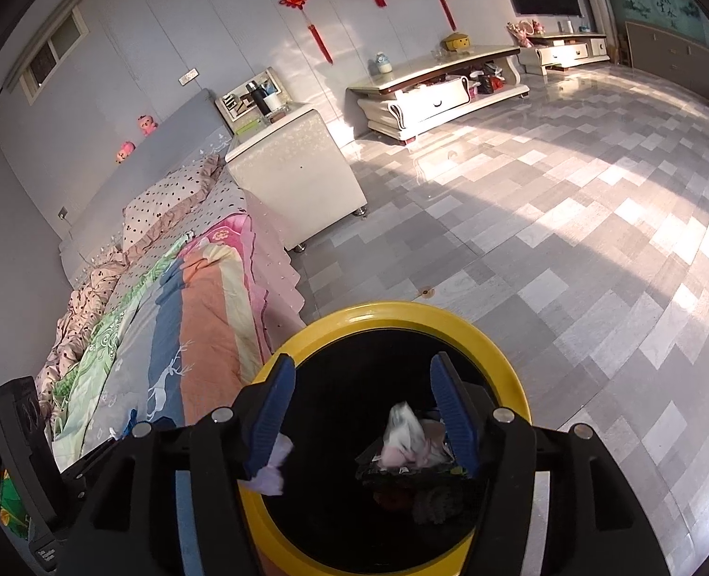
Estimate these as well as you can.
1. Depth check: which is nearer the camera, pixel (149, 313) or pixel (488, 146)?
pixel (149, 313)
2. What depth would a depth sensor at the camera report for pixel (368, 338)?
29.3cm
3. Please estimate how far pixel (368, 338) lies from pixel (150, 305).
71.4cm
